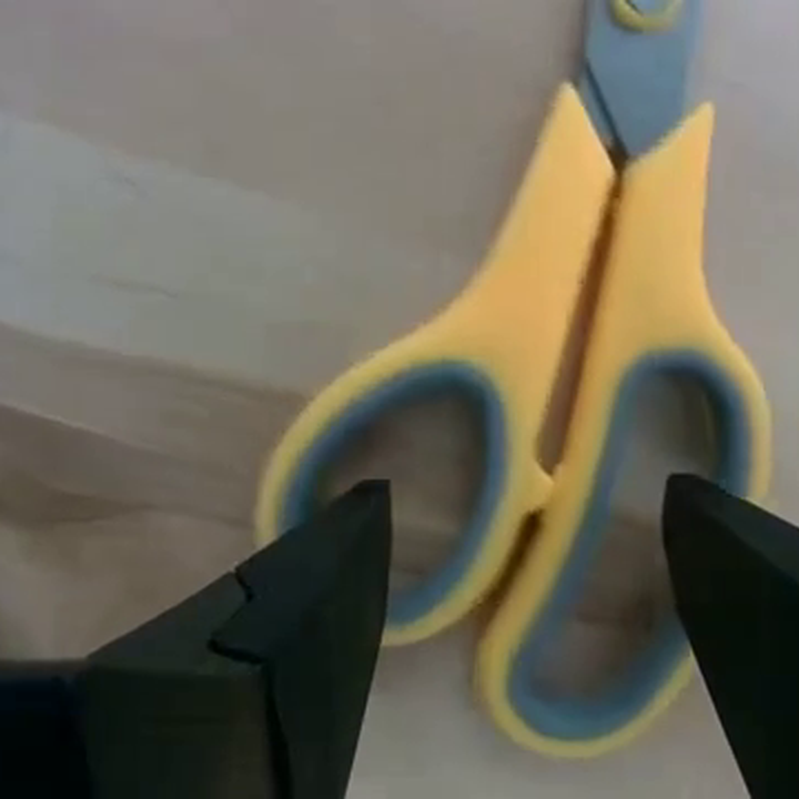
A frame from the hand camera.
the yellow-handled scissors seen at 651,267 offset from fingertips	right by 1.7 cm, up by 3.5 cm, forward by 1.5 cm
